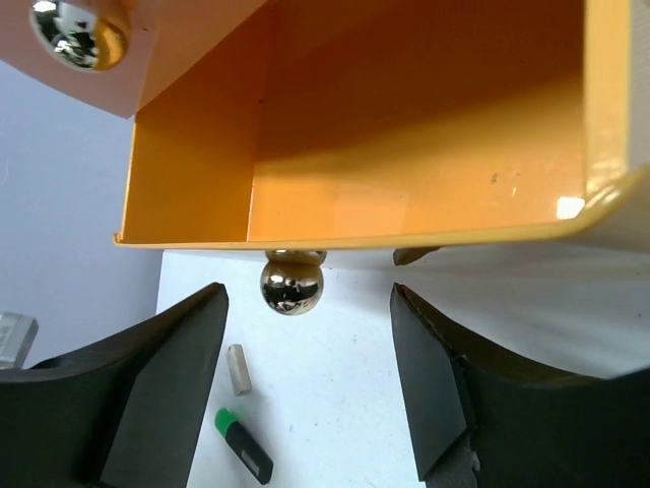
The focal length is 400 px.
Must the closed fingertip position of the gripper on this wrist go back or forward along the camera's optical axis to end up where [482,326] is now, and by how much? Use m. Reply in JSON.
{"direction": "forward", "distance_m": 0.081}

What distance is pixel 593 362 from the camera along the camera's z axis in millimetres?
185

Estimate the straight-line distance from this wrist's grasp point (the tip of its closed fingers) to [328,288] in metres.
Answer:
0.20

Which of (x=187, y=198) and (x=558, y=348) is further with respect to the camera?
(x=187, y=198)

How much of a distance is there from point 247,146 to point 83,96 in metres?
0.10

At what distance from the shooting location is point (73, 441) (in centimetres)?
6.1

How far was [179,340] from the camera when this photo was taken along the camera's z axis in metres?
0.10

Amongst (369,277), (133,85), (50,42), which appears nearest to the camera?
(50,42)

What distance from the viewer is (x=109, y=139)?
2.269 ft

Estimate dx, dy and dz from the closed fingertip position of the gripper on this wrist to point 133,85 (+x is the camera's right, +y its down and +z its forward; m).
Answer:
(-0.075, -0.086, 0.017)

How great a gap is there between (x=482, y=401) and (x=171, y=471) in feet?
0.26

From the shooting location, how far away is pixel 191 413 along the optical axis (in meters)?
0.11

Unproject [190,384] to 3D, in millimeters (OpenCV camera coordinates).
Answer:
(-38, 38, 111)

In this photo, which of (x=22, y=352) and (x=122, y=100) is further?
(x=22, y=352)

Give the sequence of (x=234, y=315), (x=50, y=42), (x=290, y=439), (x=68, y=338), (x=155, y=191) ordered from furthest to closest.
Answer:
(x=68, y=338) > (x=234, y=315) > (x=290, y=439) > (x=155, y=191) > (x=50, y=42)

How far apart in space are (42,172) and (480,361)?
760 millimetres

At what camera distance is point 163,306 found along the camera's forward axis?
689 millimetres

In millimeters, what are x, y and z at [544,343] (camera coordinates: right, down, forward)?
(113, 48, 203)

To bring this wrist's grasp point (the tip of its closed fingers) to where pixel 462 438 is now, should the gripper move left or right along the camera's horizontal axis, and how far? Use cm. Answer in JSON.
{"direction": "right", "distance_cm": 3.3}

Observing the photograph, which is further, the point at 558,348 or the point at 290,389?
the point at 290,389

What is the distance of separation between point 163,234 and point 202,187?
36 mm

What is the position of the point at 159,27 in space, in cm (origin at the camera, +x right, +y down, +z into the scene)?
(-5.3, -7.1, 12.5)

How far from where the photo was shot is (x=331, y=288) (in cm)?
34.0

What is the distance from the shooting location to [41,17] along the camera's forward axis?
0.375 ft

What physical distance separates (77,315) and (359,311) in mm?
604

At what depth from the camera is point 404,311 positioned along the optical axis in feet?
0.42

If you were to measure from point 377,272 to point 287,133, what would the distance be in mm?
122
